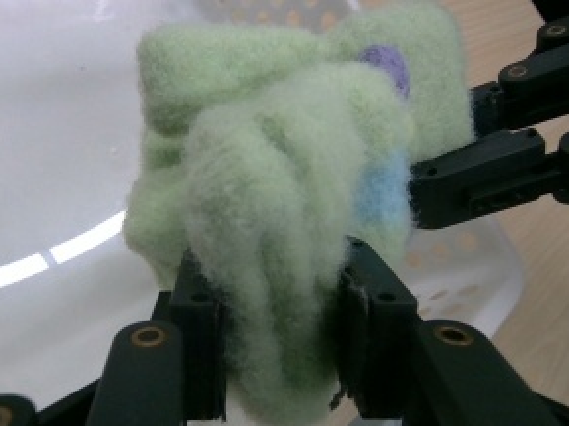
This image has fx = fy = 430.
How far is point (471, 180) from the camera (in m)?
0.115
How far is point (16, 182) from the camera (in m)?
0.187
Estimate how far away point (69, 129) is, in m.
0.204
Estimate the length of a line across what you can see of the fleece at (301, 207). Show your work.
True size ~ 8.1 cm
Edges: (283, 28), (323, 412)
Apparent size = sqrt((323 - 283)**2 + (412 - 28)**2) = 386 px
